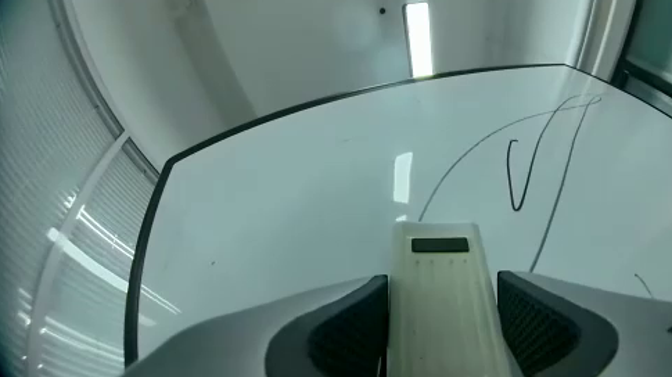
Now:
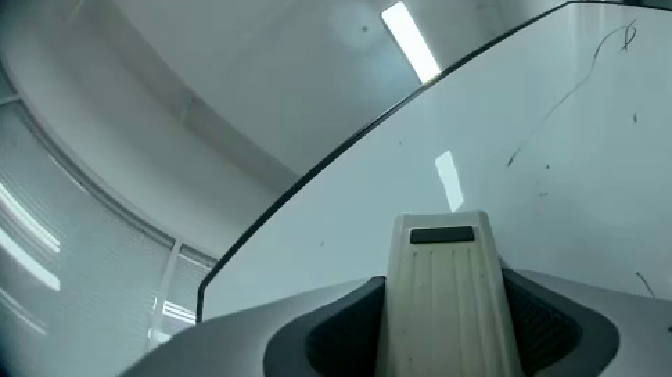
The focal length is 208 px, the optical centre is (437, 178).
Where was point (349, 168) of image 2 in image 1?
[380, 105]
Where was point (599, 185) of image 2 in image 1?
[549, 159]
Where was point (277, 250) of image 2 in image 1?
[302, 139]
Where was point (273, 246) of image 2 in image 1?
[296, 136]
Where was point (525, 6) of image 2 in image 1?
[526, 52]
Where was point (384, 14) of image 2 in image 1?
[408, 7]
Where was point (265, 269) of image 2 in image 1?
[285, 150]
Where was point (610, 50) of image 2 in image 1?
[577, 106]
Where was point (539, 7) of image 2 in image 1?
[537, 58]
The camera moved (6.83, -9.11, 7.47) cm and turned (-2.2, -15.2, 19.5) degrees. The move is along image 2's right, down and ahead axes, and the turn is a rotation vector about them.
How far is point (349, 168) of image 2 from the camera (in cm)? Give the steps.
In image 1: (380, 105)
Lens distortion: small
With the camera's turn undone = (380, 105) rotated by (2.2, 15.2, -19.5) degrees = (414, 113)
Parallax in x = 414 - 349 = 65 px
Pixels from centre = 414 - 437 = -23 px
Depth = (focal length · move right - pixels from centre · move ahead) / parallax = (208 · 6.83 - (-23) · 7.47) / 65 = (1420.64 - (-171.81)) / 65 = 1592.45 / 65 = 24.5 cm
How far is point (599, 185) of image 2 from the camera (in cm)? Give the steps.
In image 1: (549, 159)
Lens distortion: too large to triangulate
Depth ≈ 12.0 cm
